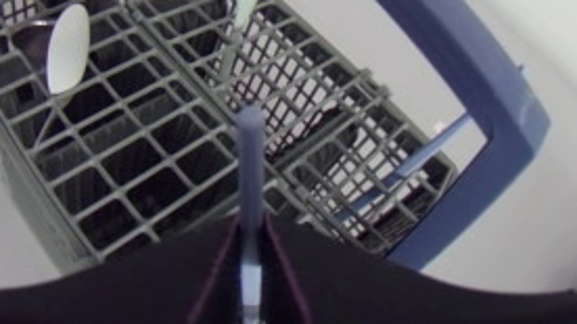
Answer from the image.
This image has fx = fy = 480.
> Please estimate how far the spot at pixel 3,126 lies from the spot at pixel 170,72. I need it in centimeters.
About 6.8 centimeters.
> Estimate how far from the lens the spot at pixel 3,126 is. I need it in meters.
About 0.144 meters.
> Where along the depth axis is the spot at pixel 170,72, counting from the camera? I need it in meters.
About 0.180 meters.
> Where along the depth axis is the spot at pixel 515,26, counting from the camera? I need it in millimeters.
About 567 millimeters.
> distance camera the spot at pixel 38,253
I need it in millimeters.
About 236 millimeters.
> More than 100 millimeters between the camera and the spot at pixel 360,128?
Yes.
